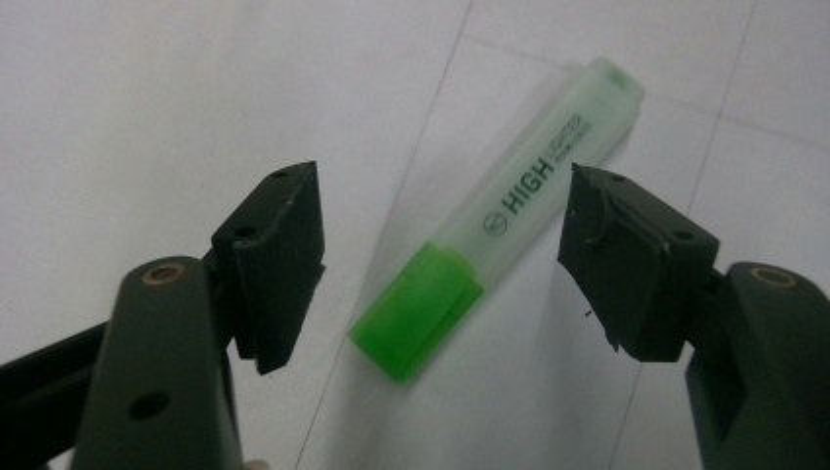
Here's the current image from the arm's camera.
estimated depth of the green highlighter:
13.0 centimeters
the green cap real-world length:
4.3 centimeters
grip width for the green cap:
2.3 centimeters
the green highlighter width (real):
2.3 centimeters
3D dist the green highlighter seen at (580,124) to the green cap seen at (433,290):
6.8 centimeters
